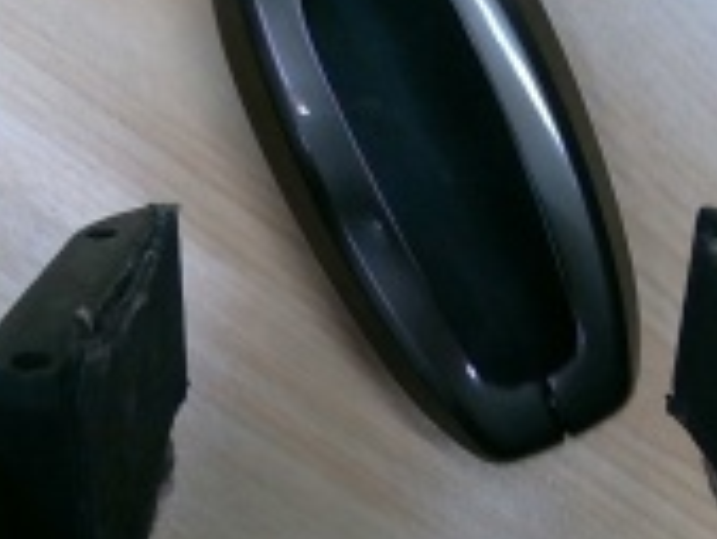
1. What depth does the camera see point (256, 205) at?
13.5 cm
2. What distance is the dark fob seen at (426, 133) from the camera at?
12.0 cm
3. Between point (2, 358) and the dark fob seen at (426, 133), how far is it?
6.7 cm
